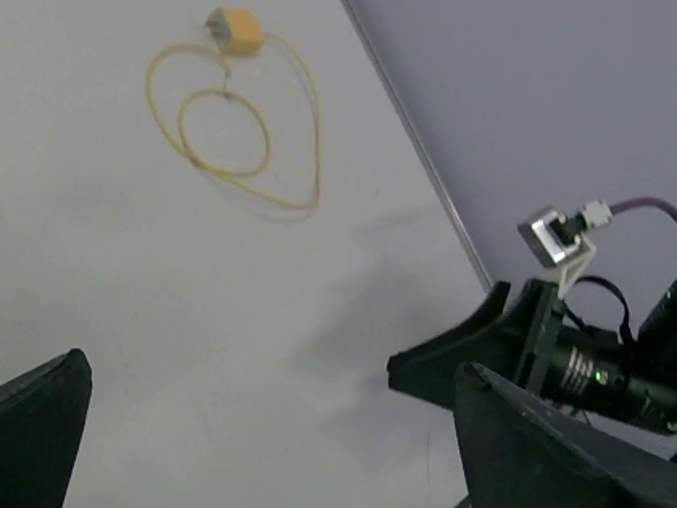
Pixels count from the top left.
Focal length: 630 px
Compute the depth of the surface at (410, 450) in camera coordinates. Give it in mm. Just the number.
610

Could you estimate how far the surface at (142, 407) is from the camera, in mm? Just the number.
438

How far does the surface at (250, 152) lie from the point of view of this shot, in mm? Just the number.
623

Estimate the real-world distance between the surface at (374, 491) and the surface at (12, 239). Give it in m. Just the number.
0.367

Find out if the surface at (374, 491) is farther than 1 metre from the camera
No

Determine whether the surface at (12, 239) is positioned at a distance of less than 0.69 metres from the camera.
Yes

